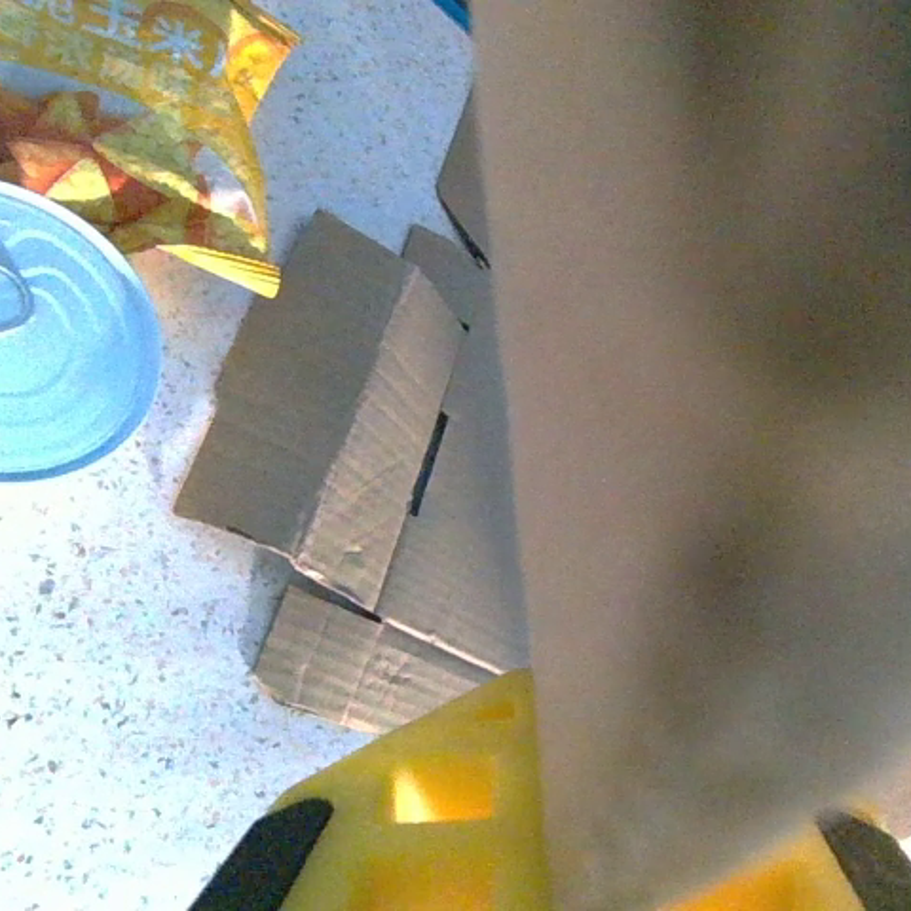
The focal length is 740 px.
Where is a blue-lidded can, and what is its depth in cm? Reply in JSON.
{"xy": [33, 352], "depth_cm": 18.2}
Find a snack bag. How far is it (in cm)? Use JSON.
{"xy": [128, 114], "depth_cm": 23.9}
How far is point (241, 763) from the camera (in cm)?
27.4
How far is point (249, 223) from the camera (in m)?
0.27
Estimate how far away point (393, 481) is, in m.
0.34
